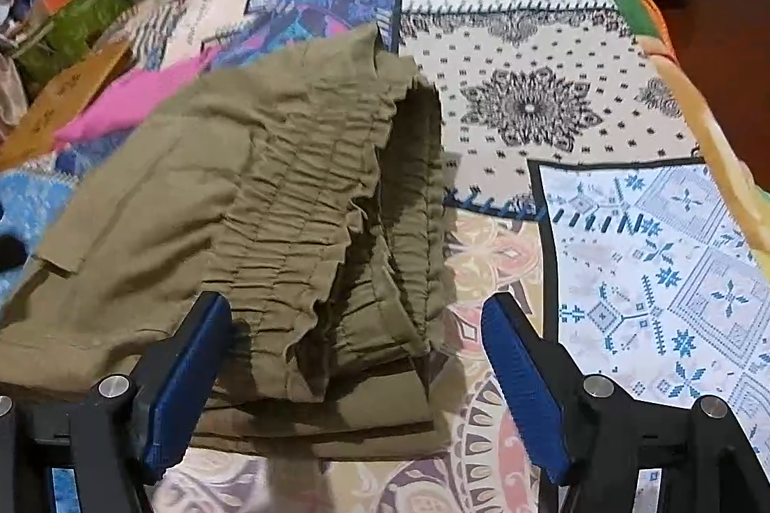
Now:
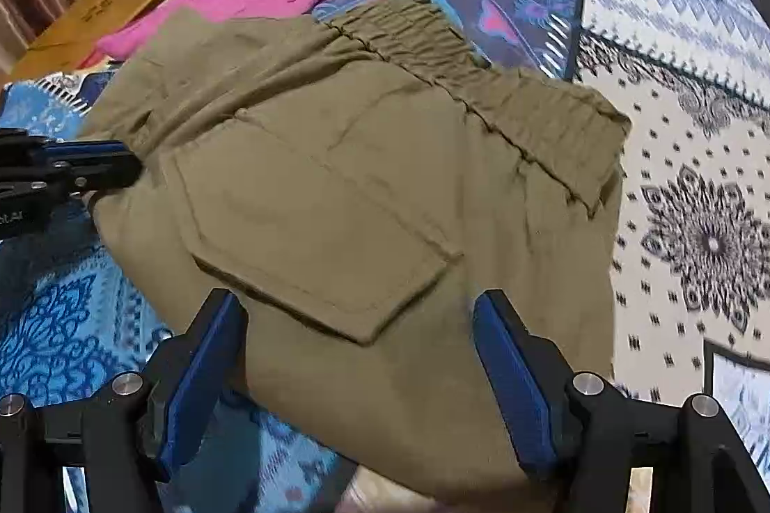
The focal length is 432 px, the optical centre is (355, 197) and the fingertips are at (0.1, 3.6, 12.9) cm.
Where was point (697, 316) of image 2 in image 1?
[518, 147]
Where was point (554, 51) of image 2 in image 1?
[382, 33]
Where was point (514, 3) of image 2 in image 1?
[348, 11]
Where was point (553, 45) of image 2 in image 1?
[381, 29]
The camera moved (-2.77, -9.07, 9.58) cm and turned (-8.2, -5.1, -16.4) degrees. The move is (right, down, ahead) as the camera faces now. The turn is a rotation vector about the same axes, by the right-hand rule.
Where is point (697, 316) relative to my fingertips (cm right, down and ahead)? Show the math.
In image 1: (518, 147)
Lens distortion: too large to triangulate
Depth by eye ≈ 15.3 cm
Right of the camera ≈ 16.5 cm
Down from the camera ≈ 5.7 cm
Offset = (right, down, depth) - fingertips = (16.5, 5.7, 15.3) - (0.1, 3.6, 12.9) = (16.4, 2.1, 2.4) cm
Between the fingers? no
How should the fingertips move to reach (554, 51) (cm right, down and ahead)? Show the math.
In image 1: (382, 33)
Lens distortion: too large to triangulate
Depth by eye ≈ 26.2 cm
Right of the camera ≈ 13.7 cm
Down from the camera ≈ -10.0 cm
Offset = (right, down, depth) - fingertips = (13.7, -10.0, 26.2) - (0.1, 3.6, 12.9) = (13.6, -13.6, 13.3) cm
Between the fingers? no
